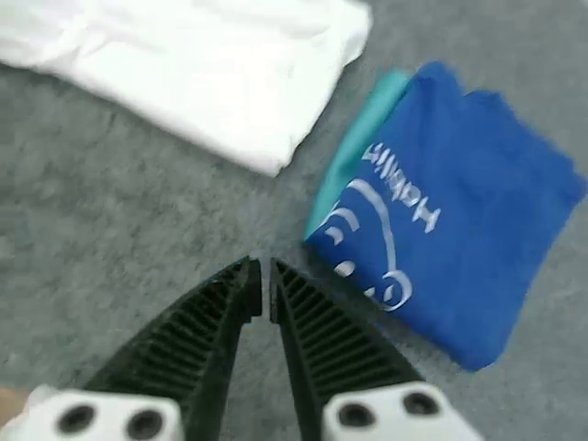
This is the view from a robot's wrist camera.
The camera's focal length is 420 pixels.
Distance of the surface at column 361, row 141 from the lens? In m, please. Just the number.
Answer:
0.285
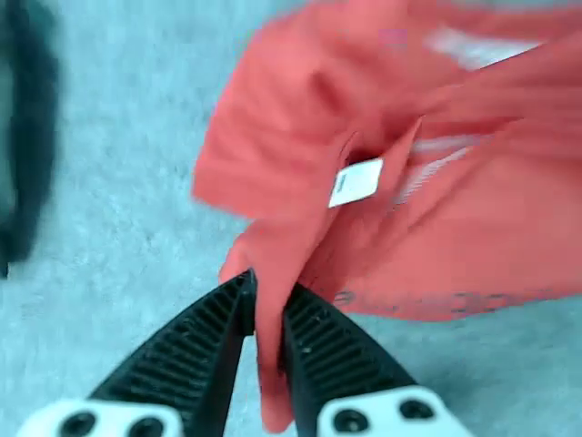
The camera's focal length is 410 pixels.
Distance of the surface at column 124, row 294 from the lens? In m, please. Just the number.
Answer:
0.283
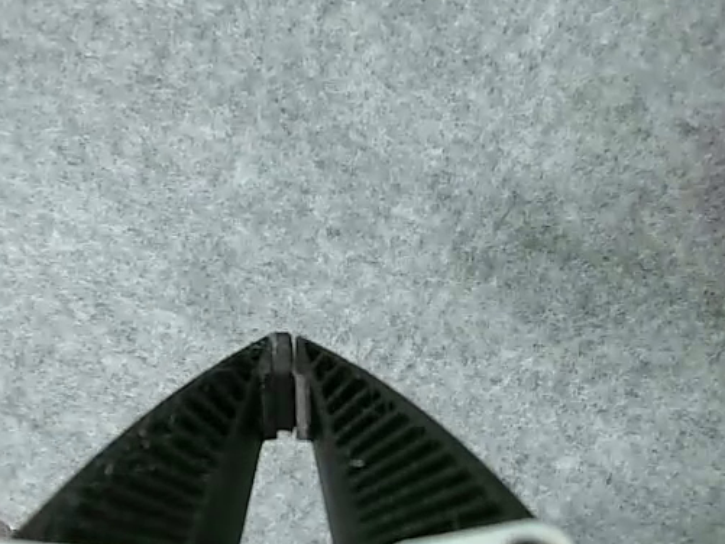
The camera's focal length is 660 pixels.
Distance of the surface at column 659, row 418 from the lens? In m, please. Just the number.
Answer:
0.223
